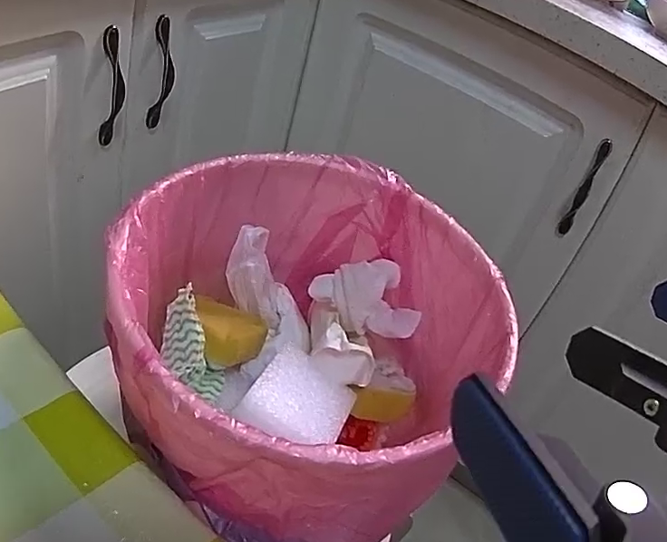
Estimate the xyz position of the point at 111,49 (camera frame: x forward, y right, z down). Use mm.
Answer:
(464, -202, -208)

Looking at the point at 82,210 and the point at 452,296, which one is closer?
the point at 452,296

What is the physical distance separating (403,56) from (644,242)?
376 millimetres

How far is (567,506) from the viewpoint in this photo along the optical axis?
0.076 m

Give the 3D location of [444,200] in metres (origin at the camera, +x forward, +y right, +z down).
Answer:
(0.730, 0.149, -0.090)

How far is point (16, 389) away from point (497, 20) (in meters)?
0.589

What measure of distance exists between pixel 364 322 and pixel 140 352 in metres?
0.196

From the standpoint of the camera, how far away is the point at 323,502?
0.810 ft

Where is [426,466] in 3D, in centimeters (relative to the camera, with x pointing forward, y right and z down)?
(24.4, 4.5, 8.9)

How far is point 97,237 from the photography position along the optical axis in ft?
1.997

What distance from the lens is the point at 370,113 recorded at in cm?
73.7

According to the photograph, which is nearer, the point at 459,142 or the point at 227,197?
the point at 227,197

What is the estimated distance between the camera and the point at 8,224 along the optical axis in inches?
18.96

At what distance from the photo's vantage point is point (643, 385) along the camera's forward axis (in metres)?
0.154

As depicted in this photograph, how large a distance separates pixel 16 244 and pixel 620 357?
1.772ft

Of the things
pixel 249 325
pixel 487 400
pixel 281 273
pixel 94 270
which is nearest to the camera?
pixel 487 400

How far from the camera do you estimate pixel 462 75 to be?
2.097ft

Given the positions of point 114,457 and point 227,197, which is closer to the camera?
point 114,457

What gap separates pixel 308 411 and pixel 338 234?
5.80 inches

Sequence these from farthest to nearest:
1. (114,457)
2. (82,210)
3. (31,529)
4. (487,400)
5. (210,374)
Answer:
(82,210), (210,374), (114,457), (31,529), (487,400)

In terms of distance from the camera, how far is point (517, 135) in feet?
2.067

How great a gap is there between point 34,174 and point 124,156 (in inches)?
4.56

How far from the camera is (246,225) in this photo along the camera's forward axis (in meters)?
0.399
